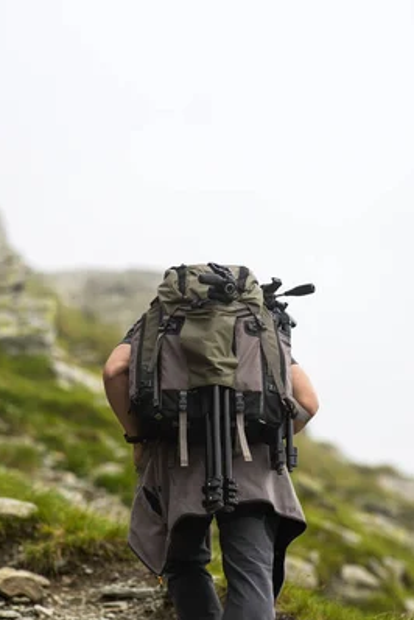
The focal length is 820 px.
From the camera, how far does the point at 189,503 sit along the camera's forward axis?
509 cm

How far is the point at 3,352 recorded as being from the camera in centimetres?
2442

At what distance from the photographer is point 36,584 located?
778 cm

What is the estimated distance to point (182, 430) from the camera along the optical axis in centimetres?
509

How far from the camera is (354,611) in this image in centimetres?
818

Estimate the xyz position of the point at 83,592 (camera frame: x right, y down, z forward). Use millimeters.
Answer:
(-1260, 2879, 8206)

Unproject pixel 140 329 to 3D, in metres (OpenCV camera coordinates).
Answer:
(-0.45, 0.13, 5.50)

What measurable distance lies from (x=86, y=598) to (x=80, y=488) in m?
6.94

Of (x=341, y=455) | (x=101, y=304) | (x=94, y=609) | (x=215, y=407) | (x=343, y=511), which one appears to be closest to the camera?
(x=215, y=407)

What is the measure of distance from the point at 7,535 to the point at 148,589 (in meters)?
1.80

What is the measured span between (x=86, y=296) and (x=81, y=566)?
5441 cm

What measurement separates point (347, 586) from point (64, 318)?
80.0ft

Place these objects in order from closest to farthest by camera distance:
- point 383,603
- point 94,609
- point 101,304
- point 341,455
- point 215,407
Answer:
point 215,407
point 94,609
point 383,603
point 341,455
point 101,304

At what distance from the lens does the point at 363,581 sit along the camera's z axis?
1636 centimetres

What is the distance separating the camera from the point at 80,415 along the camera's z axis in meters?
20.3

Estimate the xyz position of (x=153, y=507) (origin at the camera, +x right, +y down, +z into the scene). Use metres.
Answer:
(-0.37, 1.35, 5.55)

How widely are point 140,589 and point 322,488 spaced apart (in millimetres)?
20428

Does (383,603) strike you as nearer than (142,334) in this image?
No

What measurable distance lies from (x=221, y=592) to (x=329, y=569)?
8.63 metres

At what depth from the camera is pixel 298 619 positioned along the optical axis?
290 inches

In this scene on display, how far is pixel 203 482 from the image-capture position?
5.14 meters

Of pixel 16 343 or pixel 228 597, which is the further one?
pixel 16 343

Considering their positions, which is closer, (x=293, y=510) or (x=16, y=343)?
(x=293, y=510)
